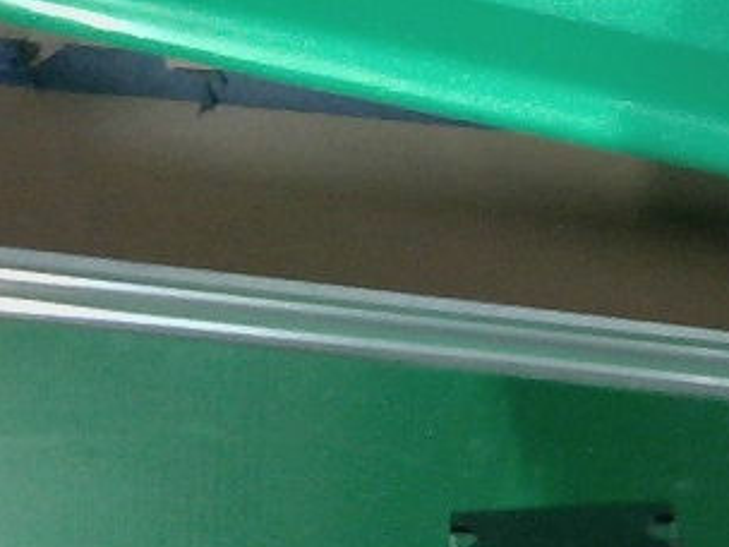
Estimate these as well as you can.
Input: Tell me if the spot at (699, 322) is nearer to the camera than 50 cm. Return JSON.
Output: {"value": true}
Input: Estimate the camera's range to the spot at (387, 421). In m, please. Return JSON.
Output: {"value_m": 0.201}
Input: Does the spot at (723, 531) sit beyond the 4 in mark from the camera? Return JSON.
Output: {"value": true}
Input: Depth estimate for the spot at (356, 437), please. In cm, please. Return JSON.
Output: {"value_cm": 20.3}
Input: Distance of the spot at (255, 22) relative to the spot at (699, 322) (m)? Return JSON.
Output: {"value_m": 0.125}
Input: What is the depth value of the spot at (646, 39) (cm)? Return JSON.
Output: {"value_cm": 24.0}
